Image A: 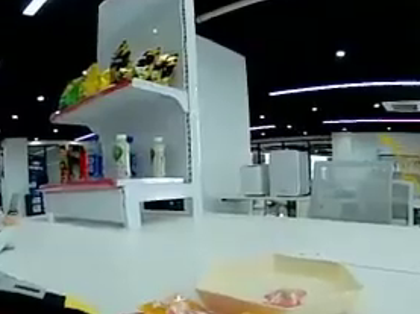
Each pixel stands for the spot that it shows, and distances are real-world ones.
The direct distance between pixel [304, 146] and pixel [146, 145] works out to 15.6 ft.
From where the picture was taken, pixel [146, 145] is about 4.6 ft away.
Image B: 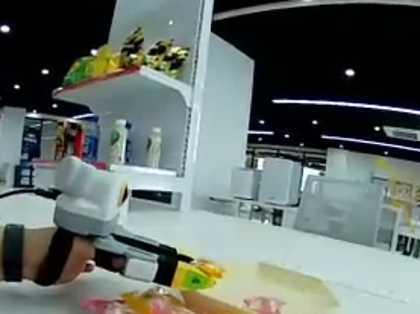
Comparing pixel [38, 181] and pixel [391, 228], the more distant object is pixel [391, 228].
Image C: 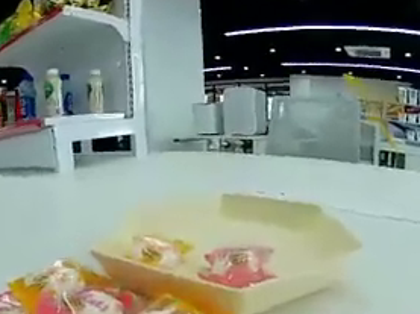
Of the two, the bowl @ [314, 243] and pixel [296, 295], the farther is the bowl @ [314, 243].
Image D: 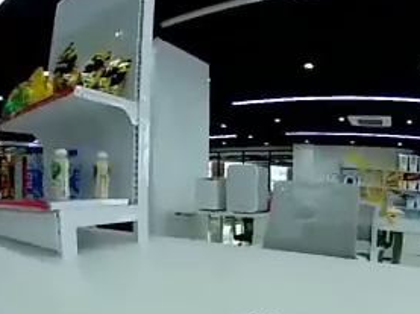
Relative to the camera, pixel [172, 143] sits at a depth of 10.7 ft.
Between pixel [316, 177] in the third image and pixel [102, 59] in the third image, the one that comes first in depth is pixel [316, 177] in the third image.
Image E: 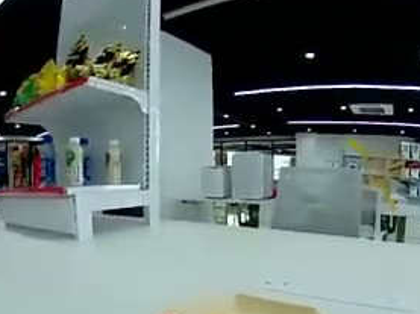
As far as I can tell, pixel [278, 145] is 18.5 ft from the camera.
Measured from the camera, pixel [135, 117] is 4.1 ft away.
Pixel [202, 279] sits 1.9 ft from the camera.
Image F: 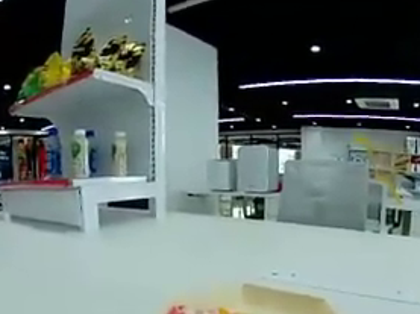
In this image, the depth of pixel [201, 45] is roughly 12.3 ft.
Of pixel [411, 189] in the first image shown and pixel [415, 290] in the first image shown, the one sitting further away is pixel [411, 189] in the first image shown.
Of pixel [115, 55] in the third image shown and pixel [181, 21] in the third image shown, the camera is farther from pixel [181, 21] in the third image shown.
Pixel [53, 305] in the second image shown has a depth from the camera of 1.0 ft.
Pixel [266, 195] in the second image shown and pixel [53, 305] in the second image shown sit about 8.4 ft from each other.
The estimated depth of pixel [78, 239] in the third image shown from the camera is 1.1 ft.
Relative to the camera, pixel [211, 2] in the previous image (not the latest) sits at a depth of 9.8 ft.
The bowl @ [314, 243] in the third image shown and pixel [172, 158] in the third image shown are 2.6 ft apart.
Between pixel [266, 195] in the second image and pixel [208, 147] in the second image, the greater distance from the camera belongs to pixel [208, 147] in the second image.
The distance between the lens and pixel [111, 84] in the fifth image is 3.5 ft.
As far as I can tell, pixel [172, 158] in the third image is 3.4 ft from the camera.
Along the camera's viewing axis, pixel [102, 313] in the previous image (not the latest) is 1.3 ft out.
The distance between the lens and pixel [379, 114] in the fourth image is 17.9 ft.
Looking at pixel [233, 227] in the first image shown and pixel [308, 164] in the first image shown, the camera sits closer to pixel [233, 227] in the first image shown.
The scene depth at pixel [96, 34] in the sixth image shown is 4.7 ft.
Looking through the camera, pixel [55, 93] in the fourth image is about 3.3 ft away.
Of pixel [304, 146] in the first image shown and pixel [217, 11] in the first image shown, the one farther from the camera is pixel [304, 146] in the first image shown.
